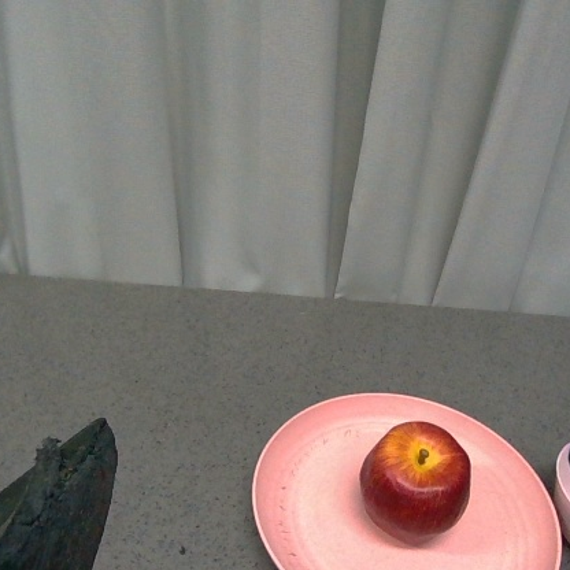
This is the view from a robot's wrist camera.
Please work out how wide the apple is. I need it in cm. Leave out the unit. 8.1
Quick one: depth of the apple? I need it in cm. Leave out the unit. 37.5
